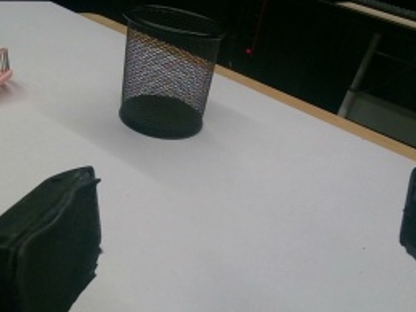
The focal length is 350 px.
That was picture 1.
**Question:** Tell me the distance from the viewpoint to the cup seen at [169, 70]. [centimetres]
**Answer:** 29.0 centimetres

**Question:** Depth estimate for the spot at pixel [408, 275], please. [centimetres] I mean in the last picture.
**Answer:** 23.3 centimetres

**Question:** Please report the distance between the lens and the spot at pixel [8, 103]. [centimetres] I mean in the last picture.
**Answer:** 31.9 centimetres

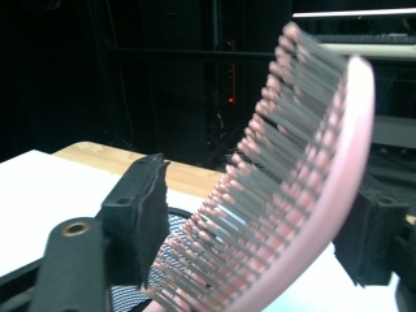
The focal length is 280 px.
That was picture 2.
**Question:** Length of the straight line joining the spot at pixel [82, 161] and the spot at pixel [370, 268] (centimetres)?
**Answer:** 52.3 centimetres

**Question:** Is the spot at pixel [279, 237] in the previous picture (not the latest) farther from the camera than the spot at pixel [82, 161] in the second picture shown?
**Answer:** no

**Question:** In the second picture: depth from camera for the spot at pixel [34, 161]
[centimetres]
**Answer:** 48.6 centimetres

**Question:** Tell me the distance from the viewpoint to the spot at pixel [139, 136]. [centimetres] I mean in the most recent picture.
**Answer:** 148.1 centimetres

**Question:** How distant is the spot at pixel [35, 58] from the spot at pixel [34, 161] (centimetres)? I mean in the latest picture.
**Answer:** 87.0 centimetres

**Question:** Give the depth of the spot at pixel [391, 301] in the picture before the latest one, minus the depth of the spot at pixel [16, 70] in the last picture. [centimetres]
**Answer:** -88.9 centimetres

